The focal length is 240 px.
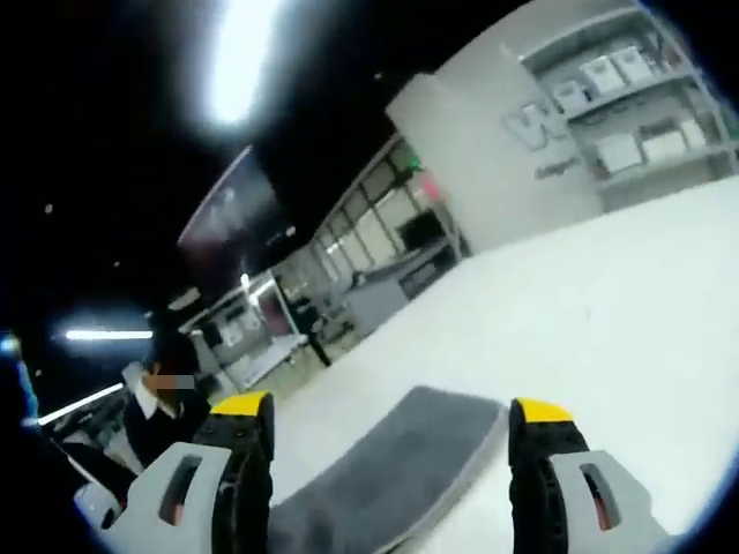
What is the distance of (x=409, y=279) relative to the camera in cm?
239.4

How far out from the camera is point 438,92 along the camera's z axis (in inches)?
80.27

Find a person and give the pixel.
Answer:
[149,404]

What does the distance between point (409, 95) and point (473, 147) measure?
104.1cm

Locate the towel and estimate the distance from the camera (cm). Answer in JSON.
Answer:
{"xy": [387, 479], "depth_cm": 21.4}

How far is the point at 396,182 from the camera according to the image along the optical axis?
3.794 meters

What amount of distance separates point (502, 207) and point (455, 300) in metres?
2.120

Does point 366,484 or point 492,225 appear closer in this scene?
point 366,484

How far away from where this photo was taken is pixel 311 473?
0.975 feet

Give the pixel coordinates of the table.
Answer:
(601, 322)

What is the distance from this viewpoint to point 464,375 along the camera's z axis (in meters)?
0.369

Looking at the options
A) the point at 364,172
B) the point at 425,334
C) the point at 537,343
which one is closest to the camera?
the point at 537,343

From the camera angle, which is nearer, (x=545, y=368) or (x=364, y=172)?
(x=545, y=368)

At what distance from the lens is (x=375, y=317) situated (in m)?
2.718

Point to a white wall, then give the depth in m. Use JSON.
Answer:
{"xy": [491, 150], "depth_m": 2.077}

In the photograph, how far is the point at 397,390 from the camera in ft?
1.424

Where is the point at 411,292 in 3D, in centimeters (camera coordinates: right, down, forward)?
(25.4, 3.4, 238.0)

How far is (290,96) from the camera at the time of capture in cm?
177.9

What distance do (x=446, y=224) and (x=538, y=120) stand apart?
1.601m

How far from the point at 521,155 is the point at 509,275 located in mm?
2054

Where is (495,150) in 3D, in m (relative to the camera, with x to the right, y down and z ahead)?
(1.140, -1.436, 2.045)
